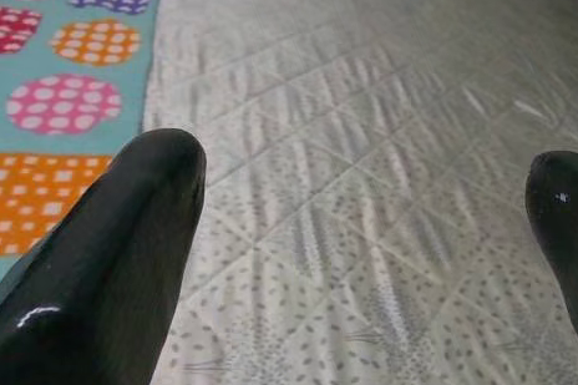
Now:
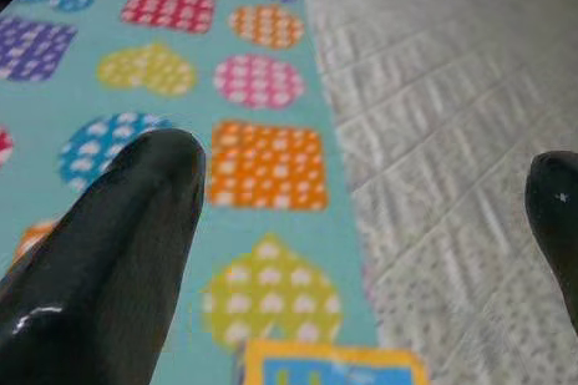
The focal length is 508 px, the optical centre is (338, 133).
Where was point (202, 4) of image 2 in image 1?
[24, 21]
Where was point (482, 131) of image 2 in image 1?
[329, 144]
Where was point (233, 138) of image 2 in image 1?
[4, 173]
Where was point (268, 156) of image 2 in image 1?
[43, 191]
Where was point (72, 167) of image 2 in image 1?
out of view
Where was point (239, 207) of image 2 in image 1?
out of view
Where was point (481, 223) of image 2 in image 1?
[297, 251]
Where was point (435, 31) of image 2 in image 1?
[304, 38]
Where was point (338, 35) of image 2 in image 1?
[184, 47]
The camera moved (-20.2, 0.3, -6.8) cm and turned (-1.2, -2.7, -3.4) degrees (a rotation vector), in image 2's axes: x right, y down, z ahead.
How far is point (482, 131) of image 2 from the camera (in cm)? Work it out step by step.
Same point in image 1: (329, 144)
Lens distortion: small
Without the rotation = (329, 144) rotated by (1.2, 2.7, 3.4) degrees = (353, 134)
Disparity in x = 353 - 482 = -129 px
Pixels from centre = 353 - 338 = 15 px
Depth = (focal length · move right - pixels from centre · move ahead) / disparity = (508 · (-20.2) - 15 · (-6.8)) / (-129) = (-10261.6 - (-102)) / (-129) = -10159.6 / (-129) = 78.8 cm
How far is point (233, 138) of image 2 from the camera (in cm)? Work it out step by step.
Same point in image 1: (4, 173)
Lens distortion: small
Without the rotation = (4, 173) rotated by (1.2, 2.7, 3.4) degrees = (36, 143)
Disparity in x = 36 - 233 = -197 px
Pixels from centre = 36 - 338 = -302 px
Depth = (focal length · move right - pixels from centre · move ahead) / disparity = (508 · (-20.2) - (-302) · (-6.8)) / (-197) = (-10261.6 - 2053.6) / (-197) = -12315.2 / (-197) = 62.5 cm
